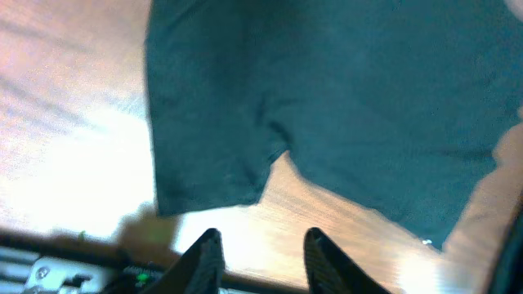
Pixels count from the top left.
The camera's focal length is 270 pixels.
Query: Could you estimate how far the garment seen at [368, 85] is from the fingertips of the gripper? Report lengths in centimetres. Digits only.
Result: 31.5
